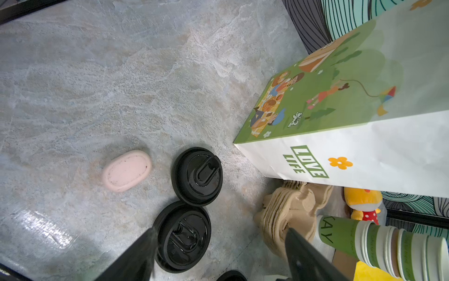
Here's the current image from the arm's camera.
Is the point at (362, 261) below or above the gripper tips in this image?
below
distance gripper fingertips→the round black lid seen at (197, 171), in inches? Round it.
6
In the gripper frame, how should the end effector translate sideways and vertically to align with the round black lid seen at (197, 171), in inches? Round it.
left 1; down 2
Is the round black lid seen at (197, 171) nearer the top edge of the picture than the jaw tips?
yes
